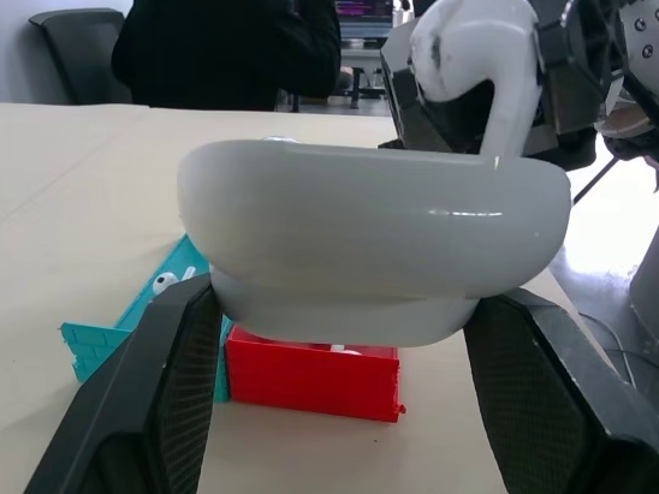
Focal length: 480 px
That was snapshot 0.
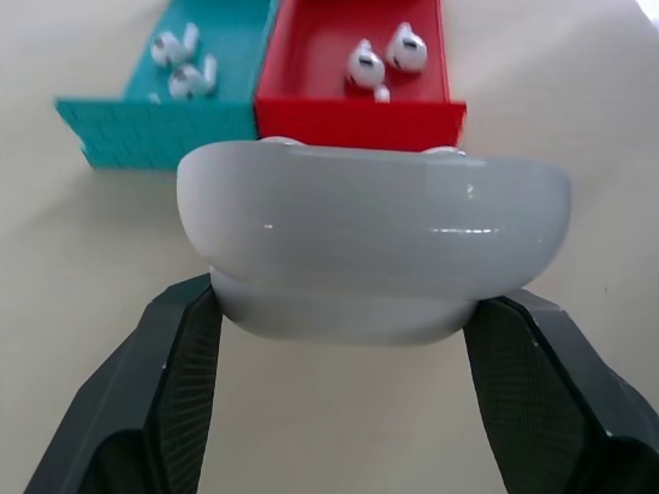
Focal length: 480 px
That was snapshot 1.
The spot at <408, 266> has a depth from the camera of 7.3 cm.
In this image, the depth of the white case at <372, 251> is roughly 7.2 cm.
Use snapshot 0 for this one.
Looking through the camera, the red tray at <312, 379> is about 19.7 cm away.
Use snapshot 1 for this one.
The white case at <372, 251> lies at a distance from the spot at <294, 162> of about 1.8 cm.
